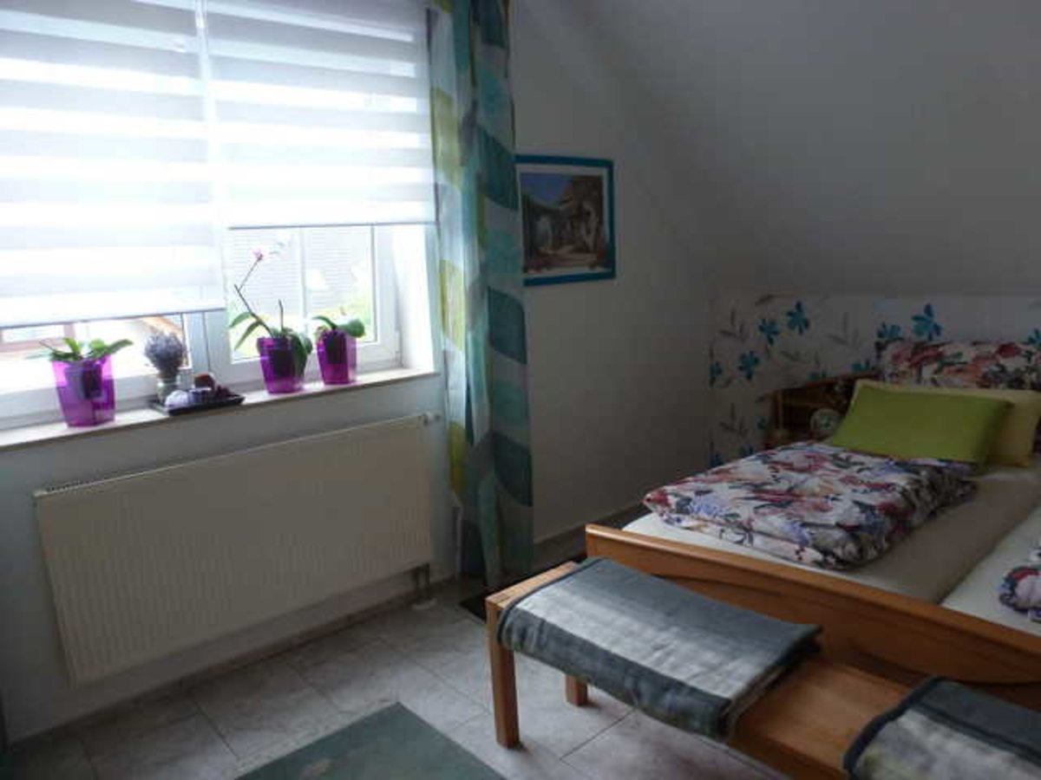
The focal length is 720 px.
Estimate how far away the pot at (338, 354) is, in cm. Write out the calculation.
Opposite edges: (336, 330), (336, 386)
Actual size ≈ 21.3 cm
Apparent size = 386 − 330 = 56 px
Distance = focal length × actual size / apparent size = 720 × 21.3 / 56 = 273.9 cm
